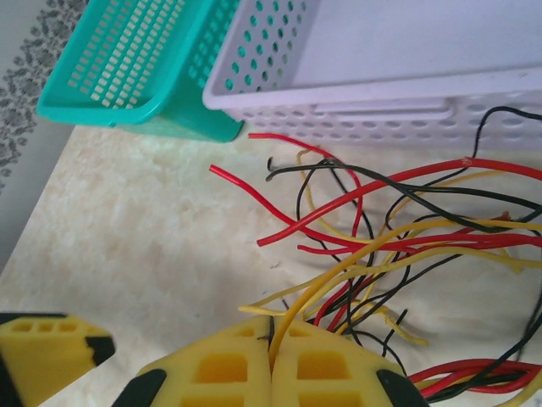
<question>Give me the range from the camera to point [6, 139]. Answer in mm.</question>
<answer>556 millimetres</answer>
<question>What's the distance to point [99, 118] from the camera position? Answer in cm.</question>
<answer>27.0 centimetres</answer>
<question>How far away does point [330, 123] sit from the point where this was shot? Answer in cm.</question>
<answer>22.2 centimetres</answer>
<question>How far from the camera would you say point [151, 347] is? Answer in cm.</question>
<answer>29.6 centimetres</answer>
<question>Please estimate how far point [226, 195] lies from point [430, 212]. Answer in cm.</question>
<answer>17.5 centimetres</answer>
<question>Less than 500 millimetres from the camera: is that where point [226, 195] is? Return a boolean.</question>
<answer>True</answer>
